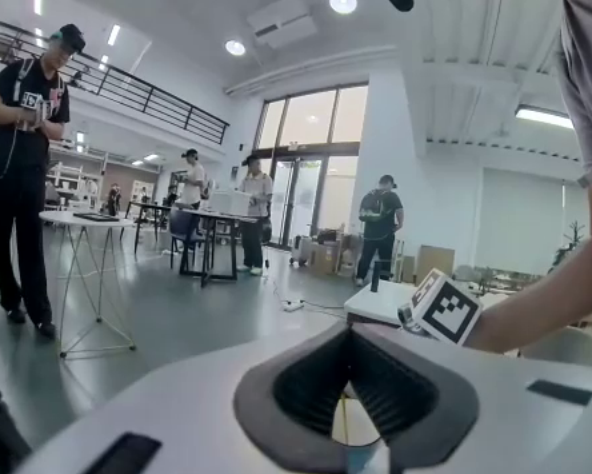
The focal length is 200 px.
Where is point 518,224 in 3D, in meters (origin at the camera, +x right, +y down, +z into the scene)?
(3.643, -0.172, 2.076)

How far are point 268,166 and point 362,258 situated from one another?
12.574 feet

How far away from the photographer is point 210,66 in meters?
4.859

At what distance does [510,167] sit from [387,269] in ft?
9.404

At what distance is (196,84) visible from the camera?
16.112 ft

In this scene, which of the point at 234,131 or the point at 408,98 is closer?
the point at 408,98

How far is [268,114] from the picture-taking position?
18.285 ft

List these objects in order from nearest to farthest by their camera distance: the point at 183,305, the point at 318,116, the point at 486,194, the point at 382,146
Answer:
the point at 183,305, the point at 486,194, the point at 382,146, the point at 318,116

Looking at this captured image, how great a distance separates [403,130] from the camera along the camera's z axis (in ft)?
10.321

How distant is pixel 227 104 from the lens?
584.6 centimetres

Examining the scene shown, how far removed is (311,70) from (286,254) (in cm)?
453.9

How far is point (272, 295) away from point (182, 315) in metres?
0.922

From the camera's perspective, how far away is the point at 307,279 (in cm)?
285.9

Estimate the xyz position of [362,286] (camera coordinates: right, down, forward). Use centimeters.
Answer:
(91.6, 71.7, 271.4)

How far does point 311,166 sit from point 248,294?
356.2 cm

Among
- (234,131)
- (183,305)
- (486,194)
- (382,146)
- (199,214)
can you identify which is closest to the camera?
(183,305)

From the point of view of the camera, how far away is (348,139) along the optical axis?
418.0 cm

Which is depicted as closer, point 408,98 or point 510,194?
point 408,98

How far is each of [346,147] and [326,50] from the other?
250.0cm

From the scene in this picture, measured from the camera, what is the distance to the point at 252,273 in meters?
2.745

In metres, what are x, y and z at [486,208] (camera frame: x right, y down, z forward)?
(3.131, -0.462, 2.393)

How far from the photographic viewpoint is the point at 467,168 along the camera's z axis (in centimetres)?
252.7

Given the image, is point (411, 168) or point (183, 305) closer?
point (183, 305)
